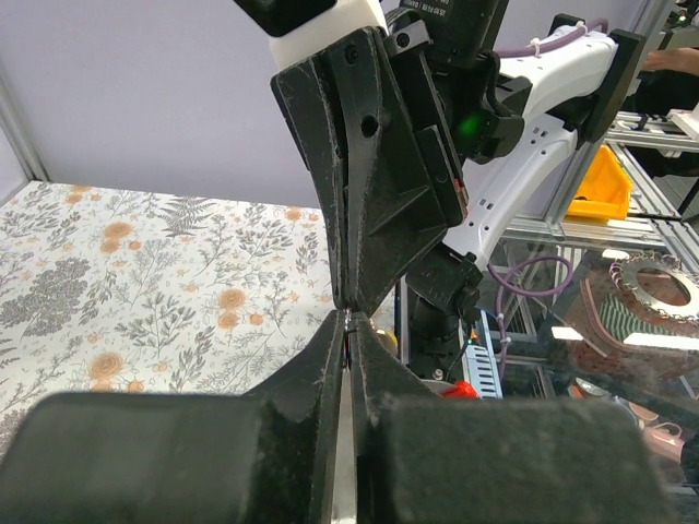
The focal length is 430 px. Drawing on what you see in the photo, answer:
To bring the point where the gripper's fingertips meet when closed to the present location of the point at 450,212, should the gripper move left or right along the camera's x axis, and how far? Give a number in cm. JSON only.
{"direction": "right", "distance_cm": 5.1}

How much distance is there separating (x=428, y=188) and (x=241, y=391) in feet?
1.36

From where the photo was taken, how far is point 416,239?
0.662 feet

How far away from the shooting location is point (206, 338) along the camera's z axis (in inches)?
22.62

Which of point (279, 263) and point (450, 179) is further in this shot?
point (279, 263)

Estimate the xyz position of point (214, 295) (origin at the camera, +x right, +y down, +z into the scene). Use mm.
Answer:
(-205, 41, 632)

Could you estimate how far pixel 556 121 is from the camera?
483mm

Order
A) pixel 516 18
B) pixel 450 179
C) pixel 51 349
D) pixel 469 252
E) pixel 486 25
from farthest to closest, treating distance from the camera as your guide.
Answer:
pixel 516 18 → pixel 51 349 → pixel 469 252 → pixel 486 25 → pixel 450 179

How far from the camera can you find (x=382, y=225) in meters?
0.18

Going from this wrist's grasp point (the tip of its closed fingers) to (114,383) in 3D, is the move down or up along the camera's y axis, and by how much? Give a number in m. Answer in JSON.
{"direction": "down", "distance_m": 0.124}

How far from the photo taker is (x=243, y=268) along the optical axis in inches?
26.64

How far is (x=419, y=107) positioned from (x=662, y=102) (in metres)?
1.51

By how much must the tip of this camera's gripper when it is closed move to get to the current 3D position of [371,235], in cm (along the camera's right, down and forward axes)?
(1.2, -3.2, 2.3)

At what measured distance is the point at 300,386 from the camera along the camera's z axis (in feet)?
0.27

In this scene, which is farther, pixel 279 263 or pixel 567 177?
pixel 567 177

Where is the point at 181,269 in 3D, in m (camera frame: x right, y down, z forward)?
(-0.268, 0.002, 0.667)

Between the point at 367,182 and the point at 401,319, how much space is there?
1.523ft

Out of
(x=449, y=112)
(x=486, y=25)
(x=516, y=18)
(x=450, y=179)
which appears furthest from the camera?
(x=516, y=18)

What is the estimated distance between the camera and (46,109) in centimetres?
75.9

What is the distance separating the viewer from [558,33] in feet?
1.39

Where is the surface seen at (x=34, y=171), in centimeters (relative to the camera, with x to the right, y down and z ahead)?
(-62.8, -19.0, 82.9)

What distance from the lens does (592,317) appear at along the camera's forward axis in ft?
2.15

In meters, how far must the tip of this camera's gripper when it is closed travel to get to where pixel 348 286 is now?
0.02

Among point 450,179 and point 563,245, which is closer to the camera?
point 450,179

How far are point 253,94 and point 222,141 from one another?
0.11 m

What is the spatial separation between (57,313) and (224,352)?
0.813 ft

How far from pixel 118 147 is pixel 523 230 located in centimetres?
78.8
